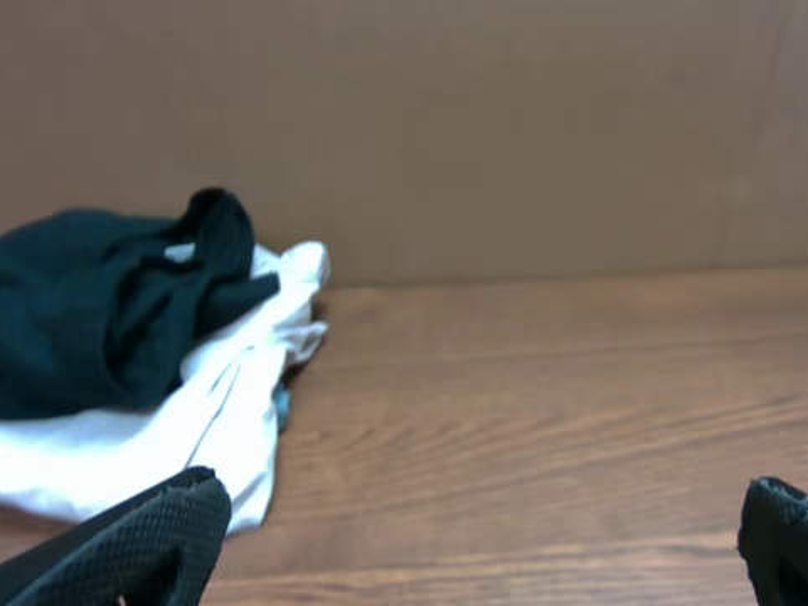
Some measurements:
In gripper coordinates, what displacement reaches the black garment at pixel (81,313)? 228 millimeters to the left / 67 millimeters down / 201 millimeters forward
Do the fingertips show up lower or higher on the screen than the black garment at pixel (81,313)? Lower
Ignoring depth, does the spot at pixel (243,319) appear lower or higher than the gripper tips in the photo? Higher
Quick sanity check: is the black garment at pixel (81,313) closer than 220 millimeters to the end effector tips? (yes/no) No
